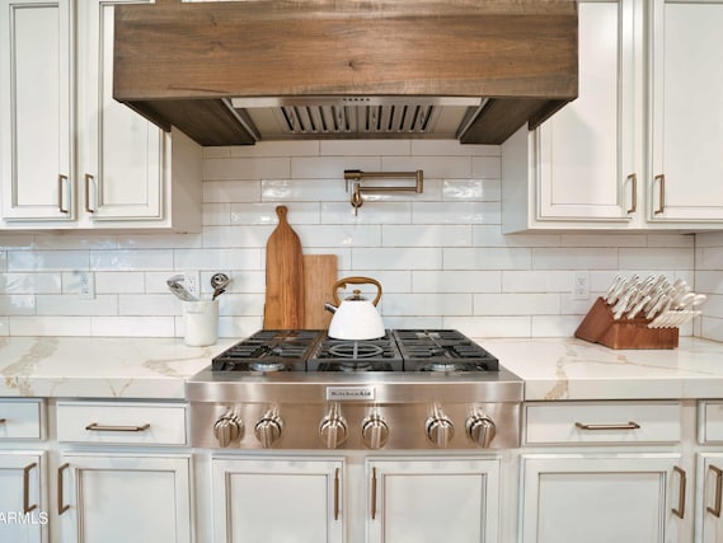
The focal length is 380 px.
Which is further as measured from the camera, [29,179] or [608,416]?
[29,179]

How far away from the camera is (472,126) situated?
1.41 m

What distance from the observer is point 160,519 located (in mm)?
1046

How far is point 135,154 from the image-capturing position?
133 cm

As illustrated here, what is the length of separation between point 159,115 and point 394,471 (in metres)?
1.31

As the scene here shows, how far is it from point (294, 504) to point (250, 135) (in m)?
1.29

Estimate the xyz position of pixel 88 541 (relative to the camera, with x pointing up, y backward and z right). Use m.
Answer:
(-0.75, -1.06, -0.76)

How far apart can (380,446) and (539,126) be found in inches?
45.5

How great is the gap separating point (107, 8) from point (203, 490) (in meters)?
1.60

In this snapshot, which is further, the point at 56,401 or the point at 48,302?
the point at 48,302

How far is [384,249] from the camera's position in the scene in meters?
1.62

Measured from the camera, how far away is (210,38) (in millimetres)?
1031

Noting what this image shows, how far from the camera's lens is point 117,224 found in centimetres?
135

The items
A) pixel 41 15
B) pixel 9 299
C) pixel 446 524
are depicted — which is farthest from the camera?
pixel 9 299

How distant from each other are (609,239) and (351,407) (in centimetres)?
133

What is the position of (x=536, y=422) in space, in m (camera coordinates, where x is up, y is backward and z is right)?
(-0.41, -1.02, 0.47)

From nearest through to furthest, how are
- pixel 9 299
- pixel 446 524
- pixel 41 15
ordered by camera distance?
pixel 446 524 → pixel 41 15 → pixel 9 299

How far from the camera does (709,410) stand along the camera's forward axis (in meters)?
1.03

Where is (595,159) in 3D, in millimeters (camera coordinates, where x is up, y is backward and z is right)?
(388, -1312, 812)

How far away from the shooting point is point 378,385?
99cm

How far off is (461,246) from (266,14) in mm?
1075

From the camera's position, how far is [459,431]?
997mm

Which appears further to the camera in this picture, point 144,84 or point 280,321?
point 280,321
